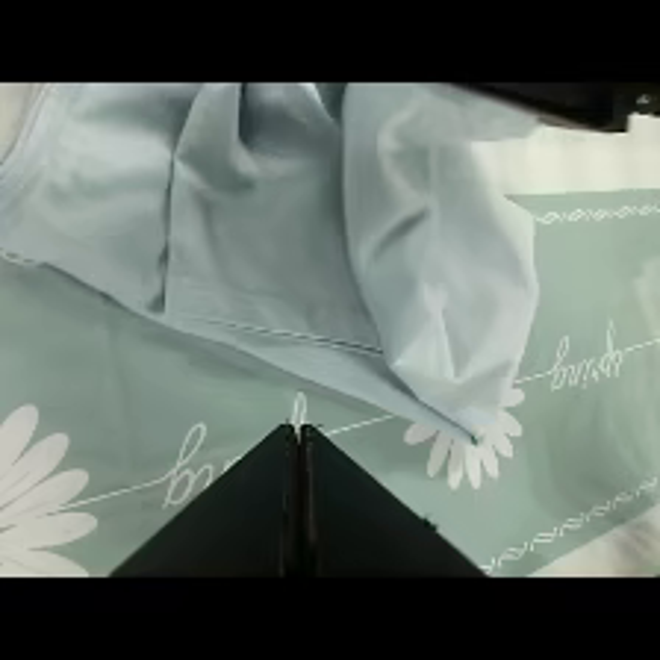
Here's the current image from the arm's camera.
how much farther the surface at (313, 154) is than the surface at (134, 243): 3 inches
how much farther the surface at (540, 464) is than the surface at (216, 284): 5 inches
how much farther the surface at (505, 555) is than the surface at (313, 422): 3 inches
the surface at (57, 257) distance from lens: 13 inches
